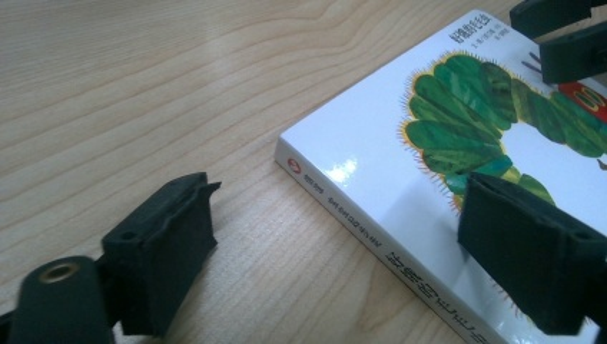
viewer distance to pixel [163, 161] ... 11.4 cm
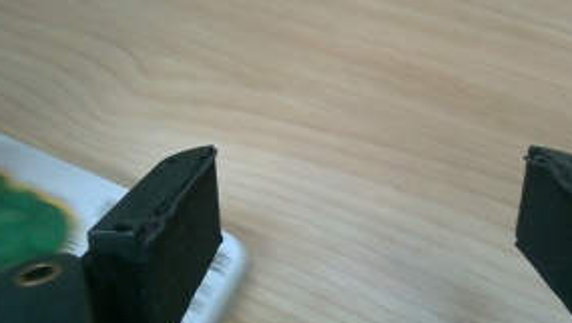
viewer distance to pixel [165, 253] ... 6.8 cm
